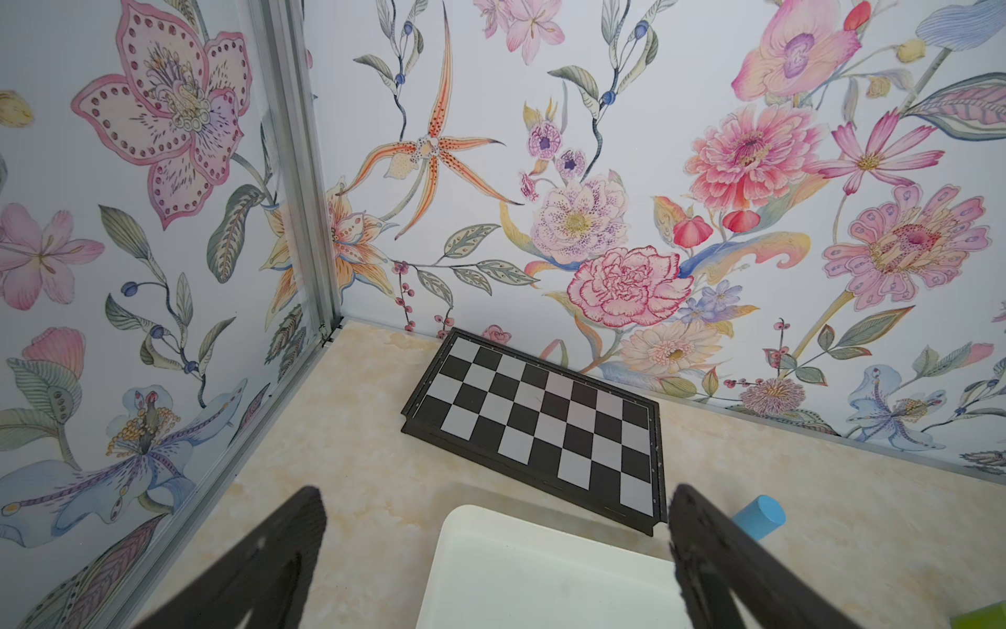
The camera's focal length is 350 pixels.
Q: Is the gripper opening of 30cm wide enough to fit around the black-and-grey chequered board @ 567,433? (Y/N)
A: Y.
Q: quick one: does the small blue cylinder move right or left to get to the black-and-grey chequered board @ 567,433?
A: Left.
Q: In this photo, which way must the black-and-grey chequered board @ 567,433 travel vertically to reach the white plastic tray @ 515,573: up or down?
A: Down.
Q: Work out the camera-relative left/right, up/down and forward/back move that takes the white plastic tray @ 515,573 to the spot where the small blue cylinder @ 760,518 is. No need to be exact.
A: 27cm right, then 3cm up, then 4cm forward.
